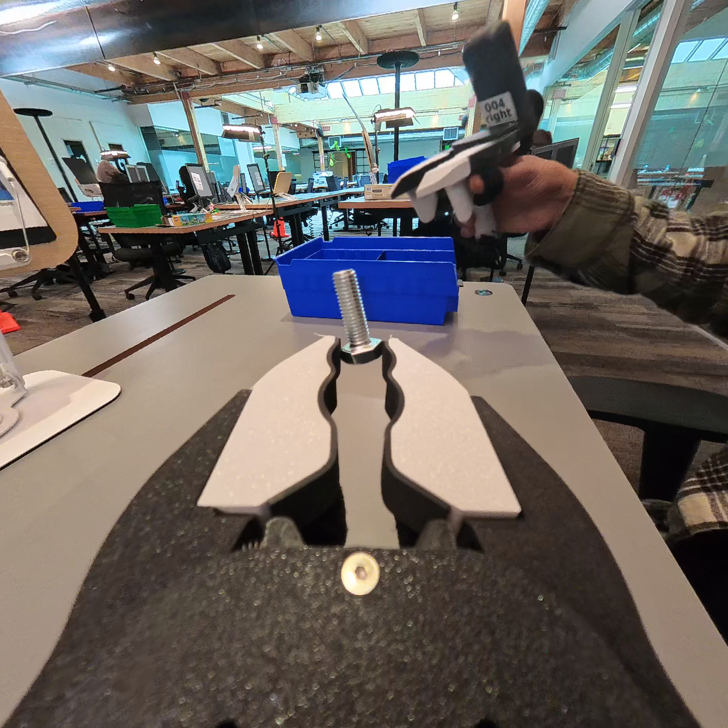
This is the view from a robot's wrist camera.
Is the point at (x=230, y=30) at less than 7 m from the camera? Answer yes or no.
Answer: yes
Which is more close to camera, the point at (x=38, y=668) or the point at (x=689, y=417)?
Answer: the point at (x=38, y=668)
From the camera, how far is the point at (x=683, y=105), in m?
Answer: about 2.56 m
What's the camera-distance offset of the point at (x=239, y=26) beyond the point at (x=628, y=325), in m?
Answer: about 1.28 m
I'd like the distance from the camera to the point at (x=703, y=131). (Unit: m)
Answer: about 2.40 m
